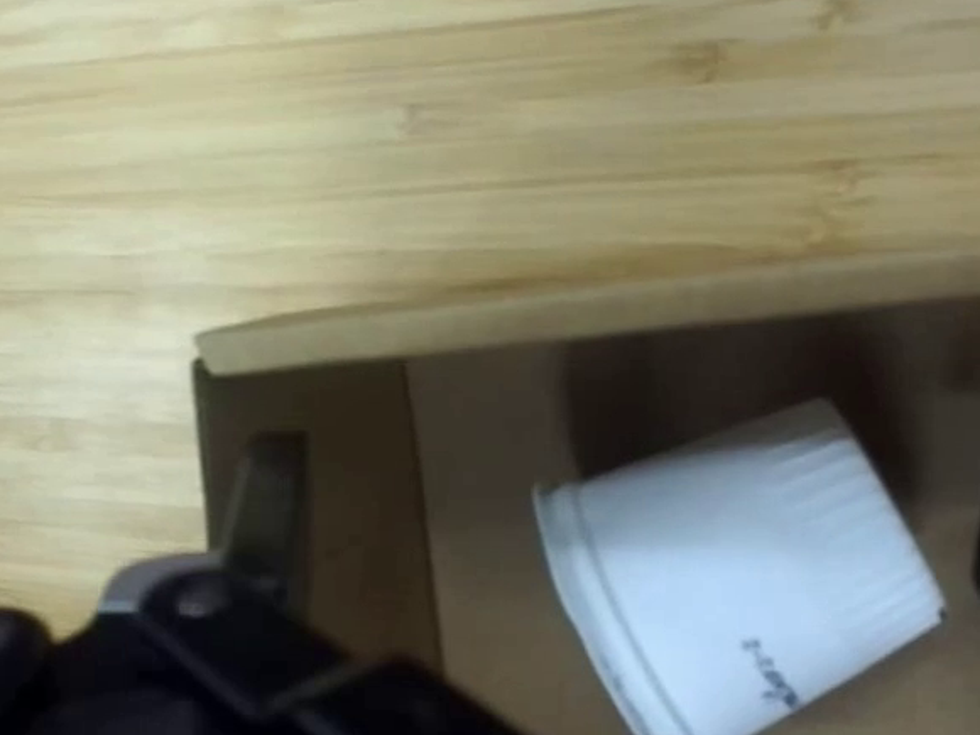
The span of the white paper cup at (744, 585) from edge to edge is 47 mm.
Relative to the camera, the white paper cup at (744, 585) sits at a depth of 169 mm.
